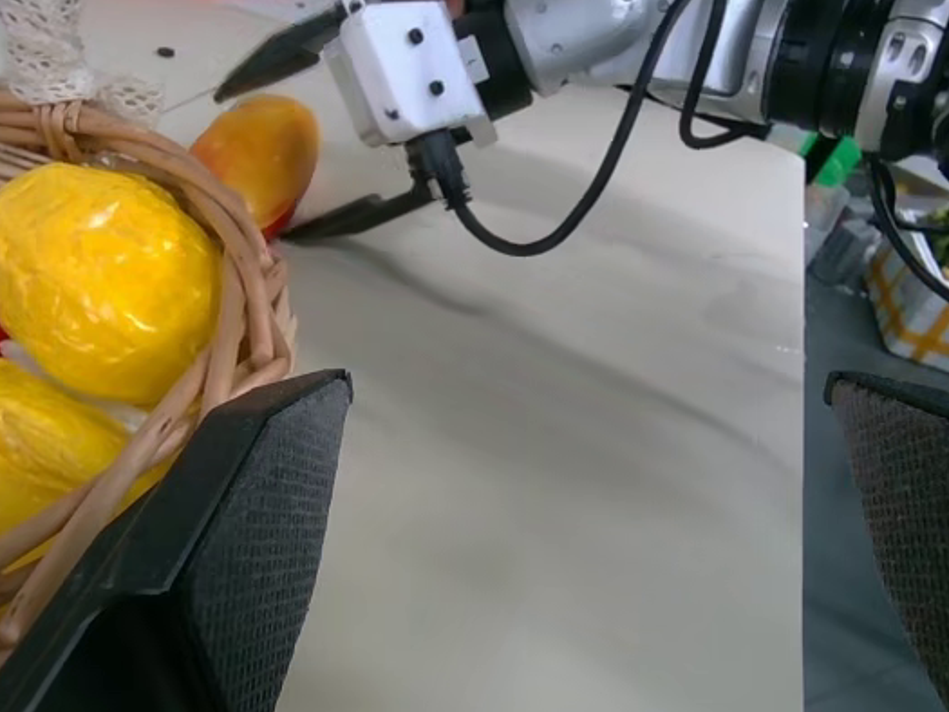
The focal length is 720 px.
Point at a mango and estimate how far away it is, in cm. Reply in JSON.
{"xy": [263, 145], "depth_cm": 31.9}
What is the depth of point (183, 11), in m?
0.550
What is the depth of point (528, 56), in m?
0.308
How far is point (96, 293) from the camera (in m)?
0.172
